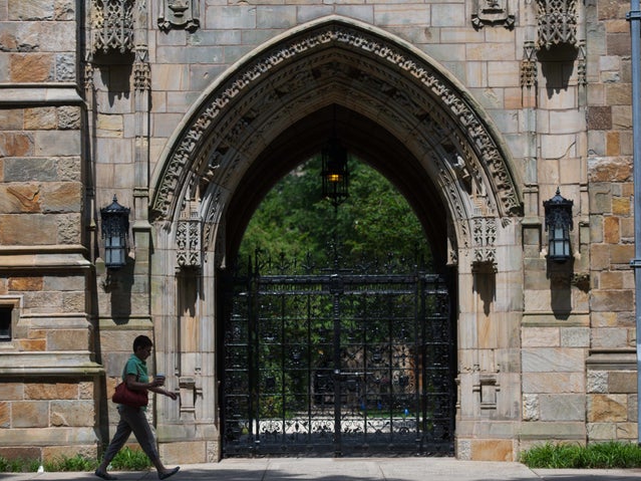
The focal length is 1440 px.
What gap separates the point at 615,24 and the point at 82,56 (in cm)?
607

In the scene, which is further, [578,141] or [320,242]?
[320,242]

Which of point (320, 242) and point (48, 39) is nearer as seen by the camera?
point (48, 39)

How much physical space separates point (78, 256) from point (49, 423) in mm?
1831

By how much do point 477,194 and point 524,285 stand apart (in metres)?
1.23

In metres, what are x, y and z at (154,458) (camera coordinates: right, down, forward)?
(-1.57, 2.06, 13.67)

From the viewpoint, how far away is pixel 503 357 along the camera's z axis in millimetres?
16644

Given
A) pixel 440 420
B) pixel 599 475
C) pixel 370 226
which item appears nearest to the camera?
pixel 599 475

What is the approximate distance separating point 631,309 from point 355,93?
416 cm

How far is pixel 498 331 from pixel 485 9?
3.73m

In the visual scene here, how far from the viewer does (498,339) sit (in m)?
16.7

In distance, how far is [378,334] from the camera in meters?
18.1

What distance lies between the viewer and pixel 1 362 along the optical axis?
15575mm

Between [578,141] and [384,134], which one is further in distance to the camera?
[384,134]

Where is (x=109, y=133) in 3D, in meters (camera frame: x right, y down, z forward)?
(-2.42, -1.23, 16.56)

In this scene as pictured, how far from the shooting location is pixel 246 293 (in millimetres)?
17959

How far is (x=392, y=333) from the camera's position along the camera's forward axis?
1798 centimetres

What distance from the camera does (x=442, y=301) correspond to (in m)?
18.0

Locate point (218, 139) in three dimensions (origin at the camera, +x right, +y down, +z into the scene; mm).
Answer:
(-1196, -1184, 16867)

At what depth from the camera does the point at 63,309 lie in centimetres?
1574

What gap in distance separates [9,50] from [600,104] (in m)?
6.64

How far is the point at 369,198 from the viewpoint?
3706cm

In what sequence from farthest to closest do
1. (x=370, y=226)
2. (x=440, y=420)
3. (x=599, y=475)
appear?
(x=370, y=226), (x=440, y=420), (x=599, y=475)
